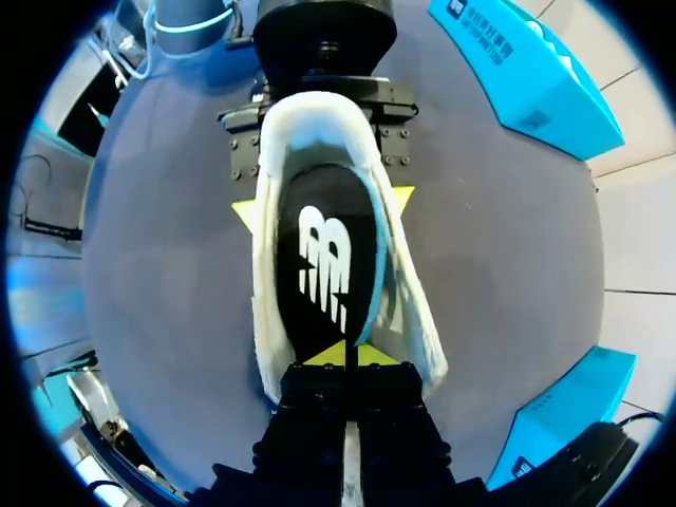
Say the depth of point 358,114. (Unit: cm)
7.3 cm.

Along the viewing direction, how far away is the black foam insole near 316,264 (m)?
The camera is 0.102 m from the black foam insole near 316,264.

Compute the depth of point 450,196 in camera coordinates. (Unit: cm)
It's roughly 19.5 cm from the lens.

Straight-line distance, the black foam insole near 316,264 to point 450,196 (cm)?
Straight line: 15.8 cm.

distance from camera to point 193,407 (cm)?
It's 16.0 cm away.

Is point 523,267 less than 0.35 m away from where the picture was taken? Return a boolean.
true

